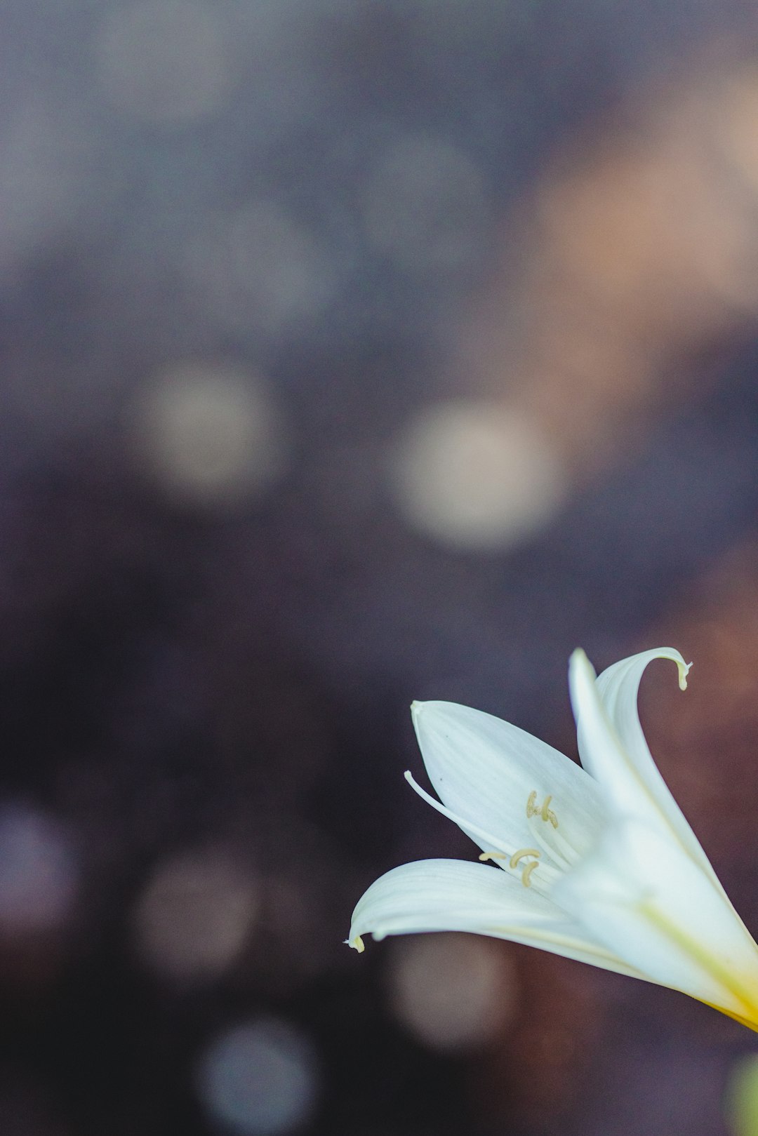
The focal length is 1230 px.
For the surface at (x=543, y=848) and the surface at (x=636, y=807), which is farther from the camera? surface at (x=543, y=848)
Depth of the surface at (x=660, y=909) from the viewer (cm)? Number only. 24.4
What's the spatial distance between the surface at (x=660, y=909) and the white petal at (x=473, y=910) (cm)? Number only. 3.7
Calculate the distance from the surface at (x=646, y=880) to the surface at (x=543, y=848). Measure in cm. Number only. 4.7
